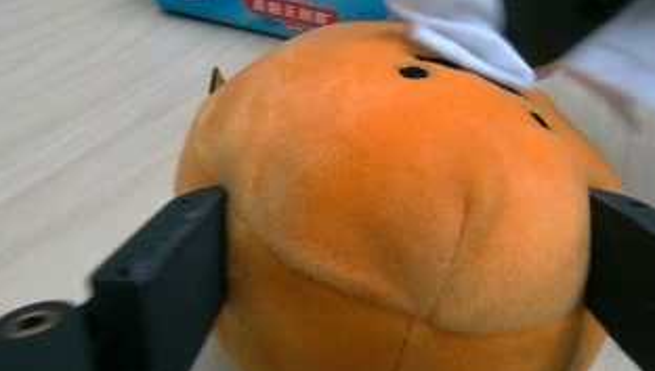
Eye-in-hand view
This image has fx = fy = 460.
When you look at this photo, can you tell me which of the two, the surface at (22, 177) or the surface at (139, 19), is positioned farther away from the camera that took it? Answer: the surface at (139, 19)
Please tell me the depth of the surface at (605, 202) as seen from the camera. In mm, please. Answer: about 78 mm
What depth would a depth sensor at the camera report for the surface at (576, 292)? In mm, please. Answer: about 77 mm
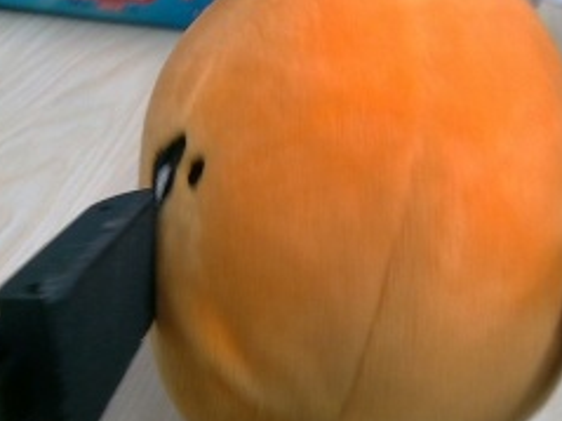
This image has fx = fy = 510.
Please tell me the depth of the surface at (549, 67) as seen from the camera. In mm, please. Answer: about 86 mm
What depth would a depth sensor at the camera report for the surface at (163, 19)? In mm, please. Answer: about 272 mm
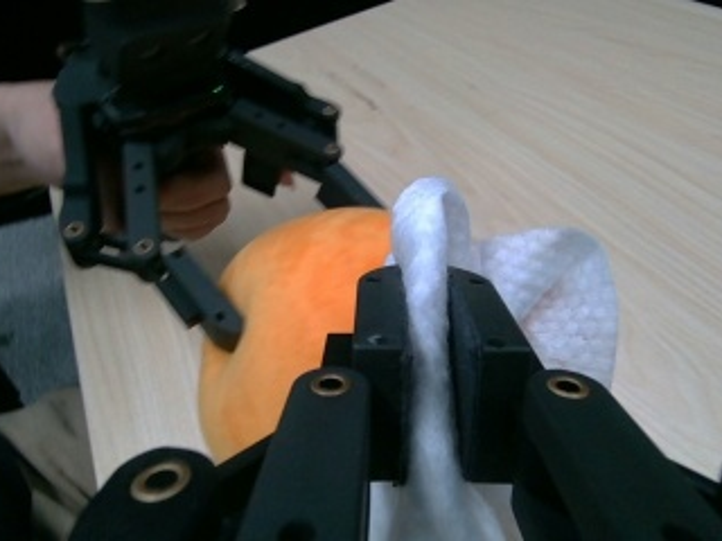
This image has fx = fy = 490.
Please tell me the depth of the surface at (111, 161) as seen from the camera. In mm, please. Answer: about 196 mm
What depth would a depth sensor at the camera report for the surface at (513, 122)? In mm, please. Answer: about 369 mm
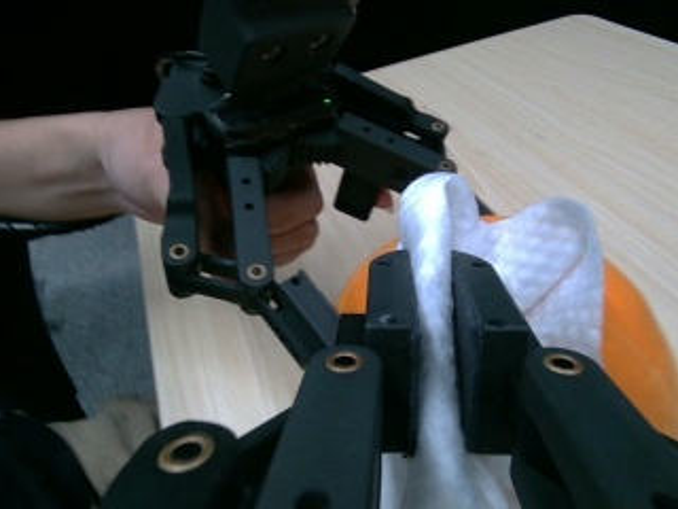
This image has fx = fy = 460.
Please tell me the depth of the surface at (439, 49) as seen from the camera. In mm, please. Answer: about 637 mm
What depth would a depth sensor at the camera report for the surface at (537, 22)? In mm, please. Answer: about 633 mm
